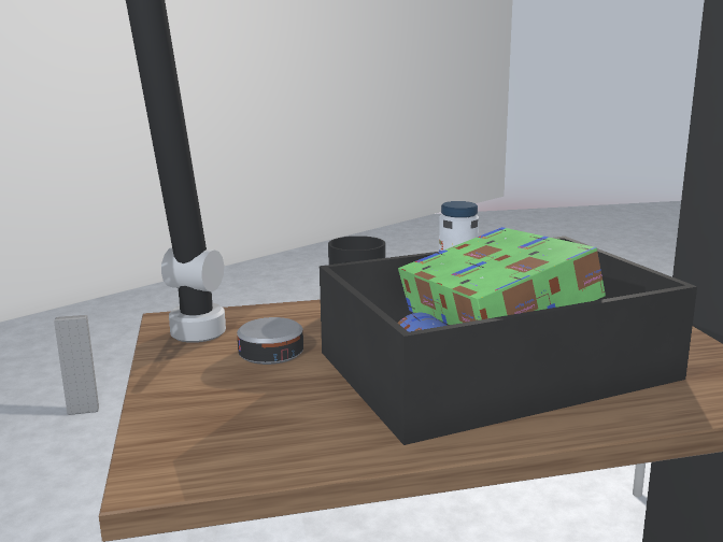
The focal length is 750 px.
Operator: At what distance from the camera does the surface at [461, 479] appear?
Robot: Roughly 29.1 in.
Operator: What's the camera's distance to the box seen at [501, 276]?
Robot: Close to 33.4 in.
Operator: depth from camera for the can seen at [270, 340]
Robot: 37.8 in.
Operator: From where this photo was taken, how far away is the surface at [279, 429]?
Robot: It's 31.8 in away.
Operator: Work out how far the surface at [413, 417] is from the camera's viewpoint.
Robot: Maybe 30.2 in.
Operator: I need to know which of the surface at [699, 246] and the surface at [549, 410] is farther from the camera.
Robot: The surface at [699, 246] sits farther back.
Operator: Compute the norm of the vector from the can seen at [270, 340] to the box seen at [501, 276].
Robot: Just about 12.0 in.
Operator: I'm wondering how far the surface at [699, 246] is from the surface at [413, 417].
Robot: ~29.1 in
